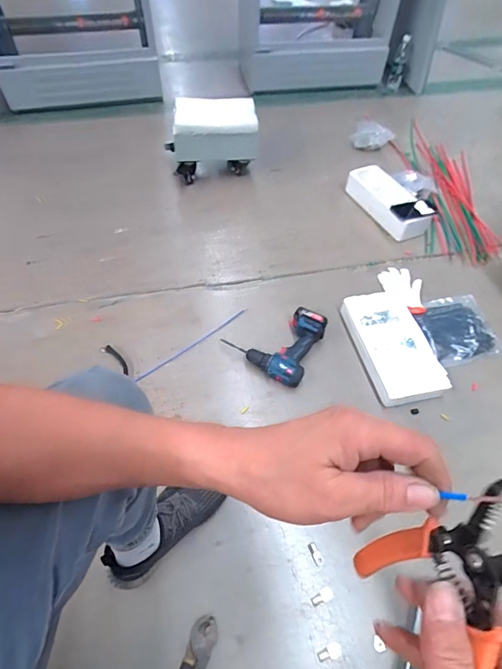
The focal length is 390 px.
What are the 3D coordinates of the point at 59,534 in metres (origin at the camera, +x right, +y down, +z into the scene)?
(-0.177, 0.184, 0.356)

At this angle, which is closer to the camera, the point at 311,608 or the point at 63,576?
the point at 63,576

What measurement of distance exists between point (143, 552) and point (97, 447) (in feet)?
1.652

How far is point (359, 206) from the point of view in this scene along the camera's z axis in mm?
1423

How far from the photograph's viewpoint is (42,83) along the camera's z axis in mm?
1806

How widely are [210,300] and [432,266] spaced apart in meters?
0.735

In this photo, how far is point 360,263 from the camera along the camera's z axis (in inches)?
49.39

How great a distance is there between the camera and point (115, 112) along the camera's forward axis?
1.965 m

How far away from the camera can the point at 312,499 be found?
0.739ft

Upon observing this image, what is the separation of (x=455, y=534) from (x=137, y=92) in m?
2.266

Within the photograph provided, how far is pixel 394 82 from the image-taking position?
206.8 centimetres

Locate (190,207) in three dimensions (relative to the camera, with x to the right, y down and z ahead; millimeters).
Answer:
(-237, -498, 1516)

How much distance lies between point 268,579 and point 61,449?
2.068ft

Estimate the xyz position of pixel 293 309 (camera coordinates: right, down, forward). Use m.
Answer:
(0.122, -0.073, 1.119)

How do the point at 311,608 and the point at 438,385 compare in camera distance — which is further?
the point at 438,385

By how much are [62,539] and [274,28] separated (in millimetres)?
2570

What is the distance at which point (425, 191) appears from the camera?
1437 millimetres

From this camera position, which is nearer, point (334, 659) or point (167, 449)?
point (167, 449)

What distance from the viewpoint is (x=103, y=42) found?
170.2 centimetres

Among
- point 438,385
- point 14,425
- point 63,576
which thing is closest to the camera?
point 14,425

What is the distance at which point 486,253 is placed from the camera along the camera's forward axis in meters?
1.304

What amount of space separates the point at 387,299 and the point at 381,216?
406 millimetres

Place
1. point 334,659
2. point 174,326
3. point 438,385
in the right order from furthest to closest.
point 174,326 → point 438,385 → point 334,659
